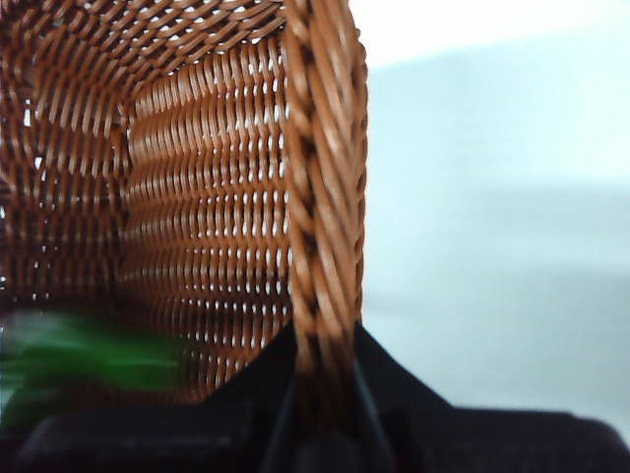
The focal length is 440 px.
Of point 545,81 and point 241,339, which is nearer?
point 241,339

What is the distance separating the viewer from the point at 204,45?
0.693ft

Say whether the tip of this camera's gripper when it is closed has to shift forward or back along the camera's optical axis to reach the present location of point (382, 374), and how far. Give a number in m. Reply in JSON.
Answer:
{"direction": "back", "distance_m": 0.032}

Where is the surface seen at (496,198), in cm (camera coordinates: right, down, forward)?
(10.4, -2.2, 26.7)

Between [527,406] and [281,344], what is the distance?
0.602 ft

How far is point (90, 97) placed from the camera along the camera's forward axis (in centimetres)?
23.8

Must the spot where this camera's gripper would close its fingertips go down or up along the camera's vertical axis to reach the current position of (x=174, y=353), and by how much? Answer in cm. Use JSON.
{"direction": "down", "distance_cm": 2.6}

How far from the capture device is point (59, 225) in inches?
9.21

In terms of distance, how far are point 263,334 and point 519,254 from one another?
0.154 m

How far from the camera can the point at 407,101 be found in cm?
31.4

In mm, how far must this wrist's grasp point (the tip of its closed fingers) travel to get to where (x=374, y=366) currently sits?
31

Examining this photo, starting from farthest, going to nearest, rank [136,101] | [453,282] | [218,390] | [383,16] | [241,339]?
[383,16] → [453,282] → [136,101] → [241,339] → [218,390]

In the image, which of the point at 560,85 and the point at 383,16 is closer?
the point at 560,85

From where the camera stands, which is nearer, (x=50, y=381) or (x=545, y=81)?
(x=50, y=381)

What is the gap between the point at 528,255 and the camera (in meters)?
0.250

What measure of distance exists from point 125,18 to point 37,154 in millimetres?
83

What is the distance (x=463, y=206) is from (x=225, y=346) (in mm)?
166

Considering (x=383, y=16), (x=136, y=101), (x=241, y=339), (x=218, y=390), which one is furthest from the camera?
(x=383, y=16)

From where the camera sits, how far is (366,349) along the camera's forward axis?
0.102 m

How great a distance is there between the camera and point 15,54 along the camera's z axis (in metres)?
0.216

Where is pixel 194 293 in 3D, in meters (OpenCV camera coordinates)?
(-0.060, 0.027, 0.208)

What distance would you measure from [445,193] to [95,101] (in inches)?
8.25

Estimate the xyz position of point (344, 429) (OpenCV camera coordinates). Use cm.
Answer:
(0.5, 4.2, 9.6)

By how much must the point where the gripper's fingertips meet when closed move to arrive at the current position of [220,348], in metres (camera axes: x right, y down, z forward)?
(-0.047, 0.021, 0.075)

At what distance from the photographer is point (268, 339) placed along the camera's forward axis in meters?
0.185

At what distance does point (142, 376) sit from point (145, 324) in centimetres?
3.0

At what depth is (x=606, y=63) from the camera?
0.261 m
